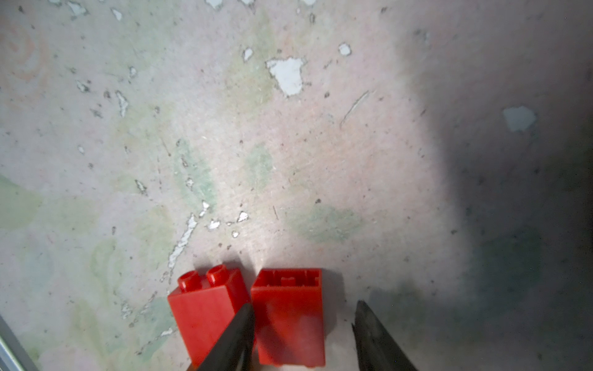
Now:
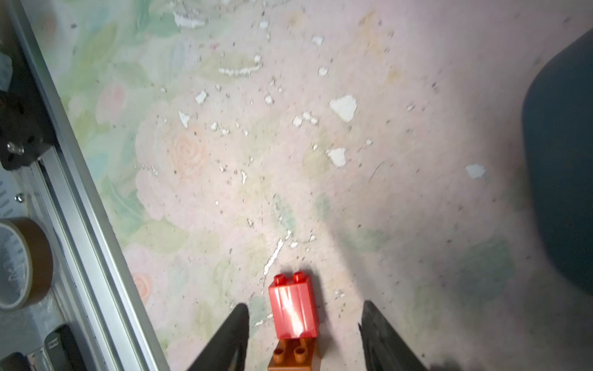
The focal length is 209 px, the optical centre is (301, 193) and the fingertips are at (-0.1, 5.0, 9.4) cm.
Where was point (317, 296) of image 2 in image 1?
[252, 299]
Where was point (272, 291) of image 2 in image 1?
[177, 299]
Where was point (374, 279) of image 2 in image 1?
[335, 281]
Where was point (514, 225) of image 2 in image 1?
[556, 212]
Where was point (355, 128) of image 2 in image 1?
[321, 20]
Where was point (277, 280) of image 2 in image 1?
[183, 284]
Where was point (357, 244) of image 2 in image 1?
[313, 230]
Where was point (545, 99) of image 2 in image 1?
out of view
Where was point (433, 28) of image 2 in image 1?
out of view
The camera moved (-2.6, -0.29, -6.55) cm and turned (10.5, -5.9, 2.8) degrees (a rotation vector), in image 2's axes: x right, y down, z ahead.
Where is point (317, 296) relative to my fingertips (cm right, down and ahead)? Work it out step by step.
Match in image 1: (252, 299)
Lens distortion: small
With the camera's turn undone = (252, 299) rotated by (-10.5, 5.9, -2.8) degrees = (276, 352)
Shift in y = 352 - 296 = 56 px
Pixels from centre = 352 - 193 = 159 px
Depth = (focal length * move down - pixels from centre * move ahead) / shift = (209 * (-0.29) - 159 * (-6.55)) / 56 = (-60.61 - (-1041.45)) / 56 = 980.84 / 56 = 17.5 cm
Right of the camera ≈ 1.4 cm
Down from the camera ≈ 8.0 cm
Offset = (right, down, depth) - fingertips = (1.4, 8.0, 17.5) - (-0.1, 5.0, 9.4) = (1.5, 3.0, 8.1) cm
Would the fingertips close on that exact spot? no
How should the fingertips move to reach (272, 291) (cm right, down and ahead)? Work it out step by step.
Match in image 1: (177, 299)
Lens distortion: small
With the camera's turn undone = (177, 299) rotated by (-10.5, 5.9, -2.8) degrees = (198, 351)
Shift in x = 198 - 272 = -74 px
Pixels from centre = 198 - 301 = -103 px
Depth = (focal length * move right - pixels from centre * move ahead) / shift = (209 * (-2.6) - (-103) * (-6.55)) / (-74) = (-543.4 - 674.65) / (-74) = -1218.05 / (-74) = 16.5 cm
Right of the camera ≈ -2.3 cm
Down from the camera ≈ 7.2 cm
Offset = (right, down, depth) - fingertips = (-2.3, 7.2, 16.5) - (-0.1, 5.0, 9.4) = (-2.2, 2.2, 7.1) cm
Would the fingertips close on that exact spot? no
